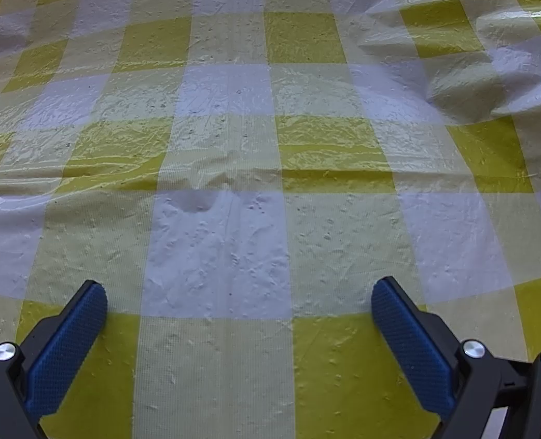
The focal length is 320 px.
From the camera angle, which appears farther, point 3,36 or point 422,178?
point 3,36

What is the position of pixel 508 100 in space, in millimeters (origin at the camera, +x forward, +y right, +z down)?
(166, 168, -78)

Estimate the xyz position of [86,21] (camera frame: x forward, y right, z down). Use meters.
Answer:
(0.207, -0.159, -0.174)

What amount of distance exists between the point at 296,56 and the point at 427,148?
10.9 cm

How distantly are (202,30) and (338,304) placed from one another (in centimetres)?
21.1

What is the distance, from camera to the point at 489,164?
16.4 centimetres

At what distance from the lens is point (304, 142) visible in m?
0.162

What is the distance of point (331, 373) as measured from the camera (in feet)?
0.341

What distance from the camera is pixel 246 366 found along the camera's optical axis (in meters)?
0.104

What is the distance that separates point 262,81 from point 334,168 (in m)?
0.080

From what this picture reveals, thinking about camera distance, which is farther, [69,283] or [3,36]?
[3,36]

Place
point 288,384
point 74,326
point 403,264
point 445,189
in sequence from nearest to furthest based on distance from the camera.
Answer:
point 74,326
point 288,384
point 403,264
point 445,189

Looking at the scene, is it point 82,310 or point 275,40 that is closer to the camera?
point 82,310

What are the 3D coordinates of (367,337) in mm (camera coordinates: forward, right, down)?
(112, 37, 45)

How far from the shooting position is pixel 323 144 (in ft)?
0.530

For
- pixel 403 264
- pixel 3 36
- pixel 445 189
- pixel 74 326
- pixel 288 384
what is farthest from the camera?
pixel 3 36

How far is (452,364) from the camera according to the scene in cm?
6.4

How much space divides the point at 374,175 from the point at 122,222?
4.76 inches

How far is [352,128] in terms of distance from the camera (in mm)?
170

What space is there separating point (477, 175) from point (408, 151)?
1.89 inches

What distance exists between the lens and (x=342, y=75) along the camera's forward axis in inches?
7.74

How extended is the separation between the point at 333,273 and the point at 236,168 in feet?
0.216

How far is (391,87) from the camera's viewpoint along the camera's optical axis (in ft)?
0.637
